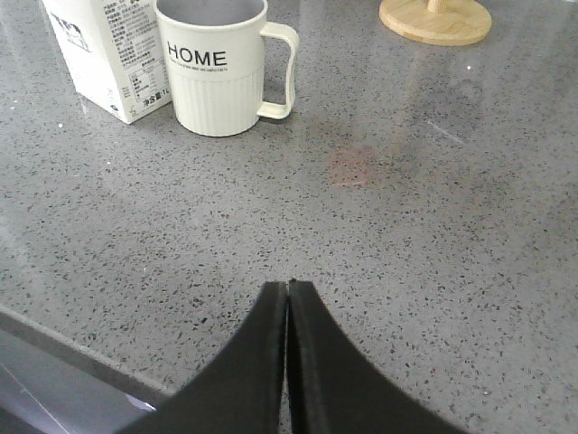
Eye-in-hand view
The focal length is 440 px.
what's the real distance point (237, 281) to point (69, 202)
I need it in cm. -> 13.7 cm.
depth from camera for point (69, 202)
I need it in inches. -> 12.3 in.
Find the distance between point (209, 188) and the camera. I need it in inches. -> 12.9 in.
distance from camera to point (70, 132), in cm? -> 36.3 cm.
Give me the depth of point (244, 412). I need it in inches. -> 2.4 in.
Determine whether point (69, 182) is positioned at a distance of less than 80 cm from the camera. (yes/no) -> Yes.
